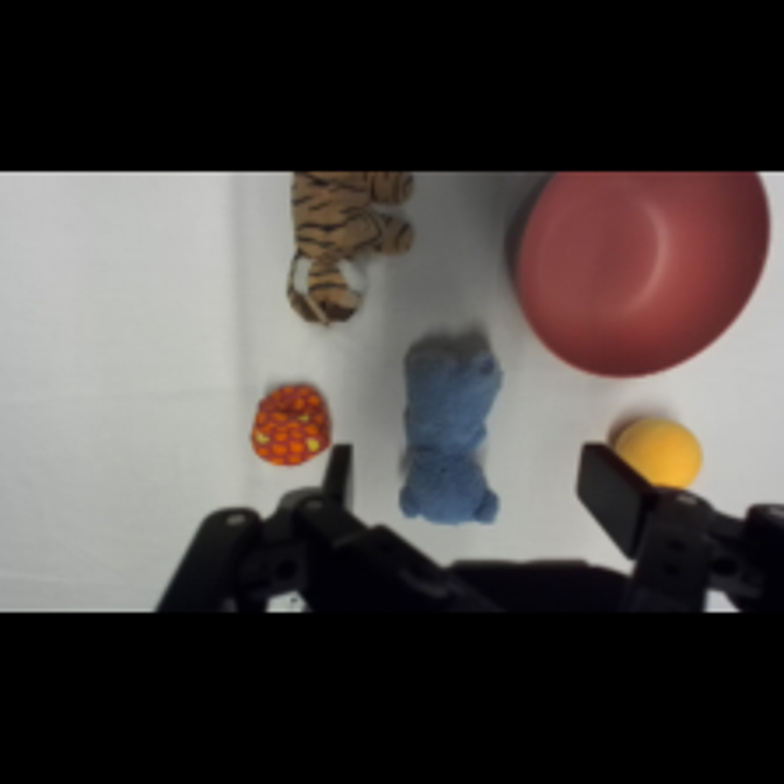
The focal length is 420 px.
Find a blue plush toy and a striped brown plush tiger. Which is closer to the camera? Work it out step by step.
Blue plush toy: pixel (453, 393), depth ≈ 33.6 cm
Striped brown plush tiger: pixel (337, 222), depth ≈ 29.2 cm
Comparison: 29.2 < 33.6
Answer: striped brown plush tiger
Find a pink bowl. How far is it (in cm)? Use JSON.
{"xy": [621, 274], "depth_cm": 35.3}
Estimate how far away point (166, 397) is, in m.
0.397
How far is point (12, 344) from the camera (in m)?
0.384
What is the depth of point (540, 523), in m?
0.436
